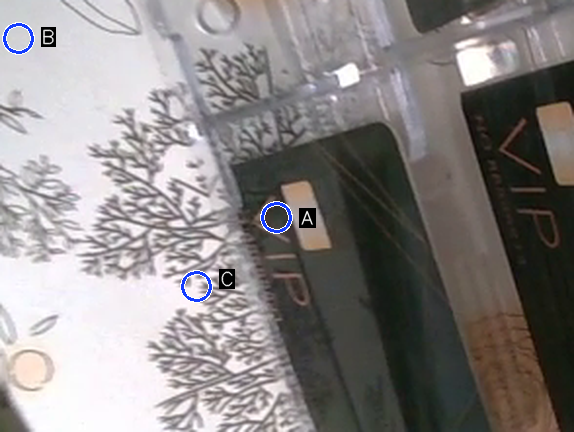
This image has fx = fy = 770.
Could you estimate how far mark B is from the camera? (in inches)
5.6 inches
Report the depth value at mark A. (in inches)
5.0 inches
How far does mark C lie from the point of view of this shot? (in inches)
5.8 inches
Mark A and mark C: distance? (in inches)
1.1 inches
